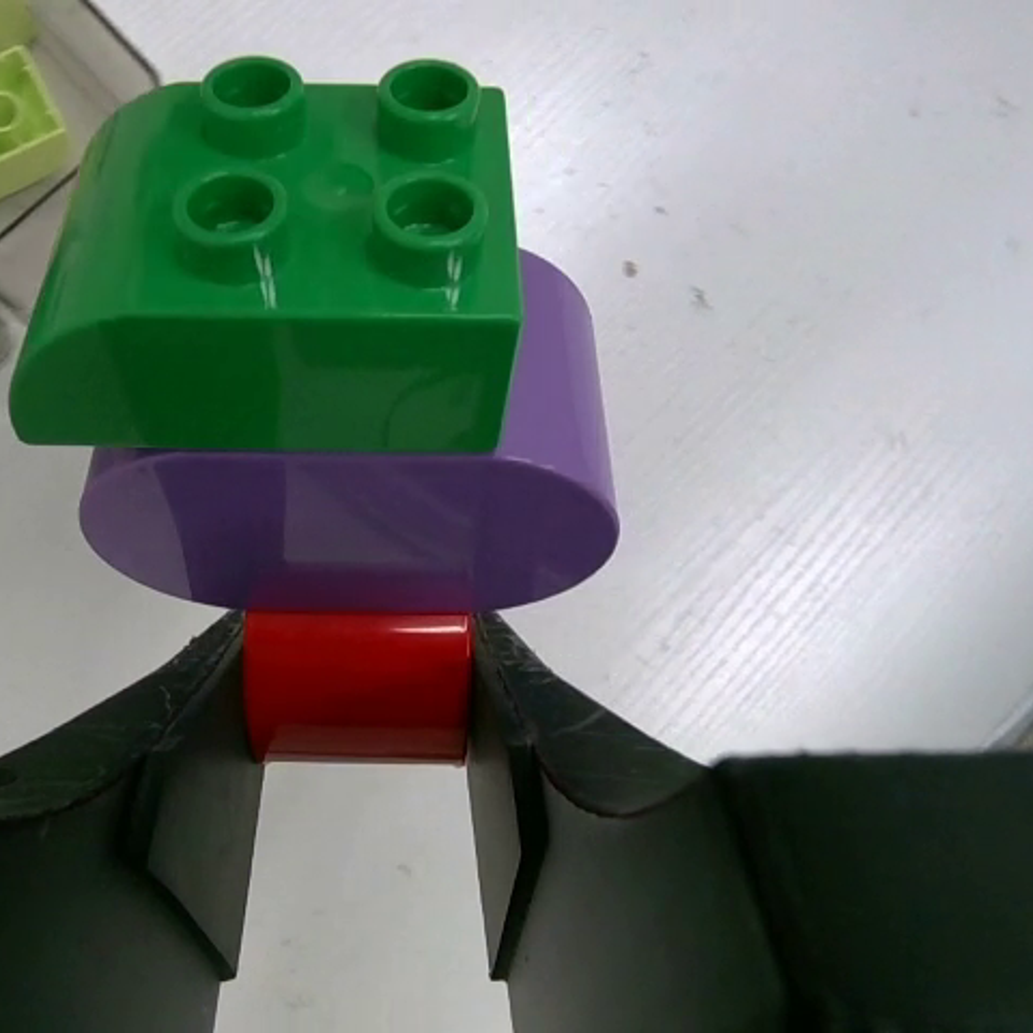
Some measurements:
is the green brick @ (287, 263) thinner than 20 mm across No
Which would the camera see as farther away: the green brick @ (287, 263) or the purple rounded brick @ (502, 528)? The purple rounded brick
